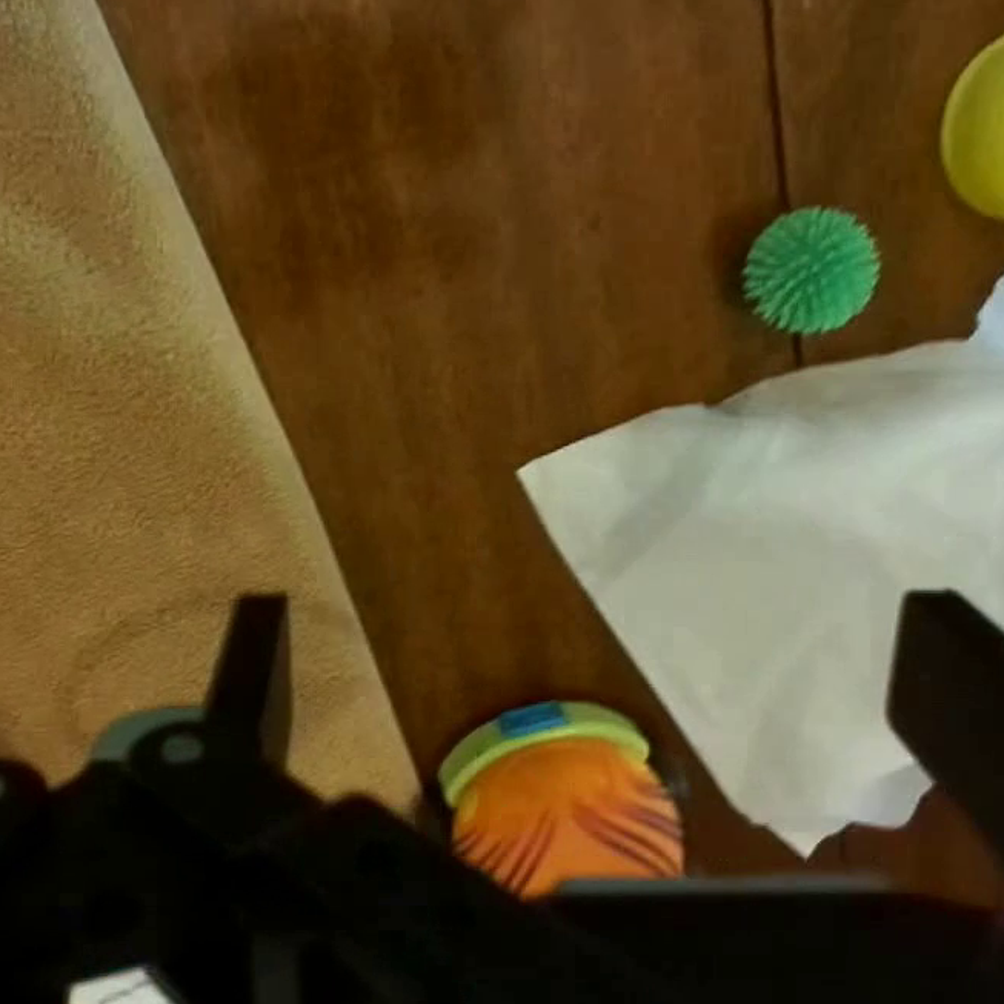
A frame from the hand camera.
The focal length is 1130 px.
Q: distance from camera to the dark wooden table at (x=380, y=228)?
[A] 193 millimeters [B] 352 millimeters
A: B
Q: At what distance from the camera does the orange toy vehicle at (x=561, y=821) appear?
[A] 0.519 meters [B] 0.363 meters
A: B
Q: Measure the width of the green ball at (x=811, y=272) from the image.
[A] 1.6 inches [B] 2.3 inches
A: A
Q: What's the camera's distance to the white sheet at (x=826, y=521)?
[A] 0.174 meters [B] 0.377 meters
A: B
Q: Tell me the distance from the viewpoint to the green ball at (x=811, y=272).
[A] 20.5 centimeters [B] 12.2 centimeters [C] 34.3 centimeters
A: C
